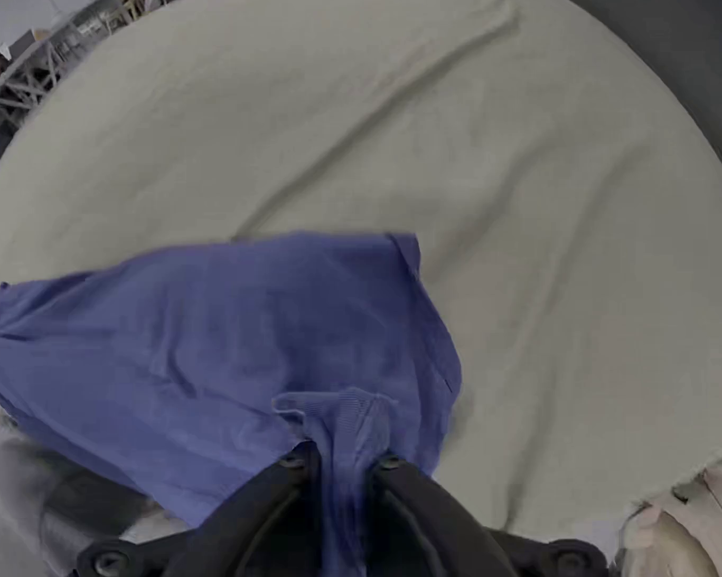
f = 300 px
Please report the distance between the lens and the spot at pixel <274, 216>.

0.216 metres.

Would you say the spot at pixel <186, 308> lies more than 0.083 metres from where the camera is?

Yes.

Figure out whether the spot at pixel <157, 397> or the spot at pixel <323, 171> is nearer the camera.

The spot at pixel <157, 397>.

The spot at pixel <423, 199> further away than the spot at pixel <497, 100>?

No.

Check: the spot at pixel <203, 281> nearer than 0.2 metres to camera?

Yes.

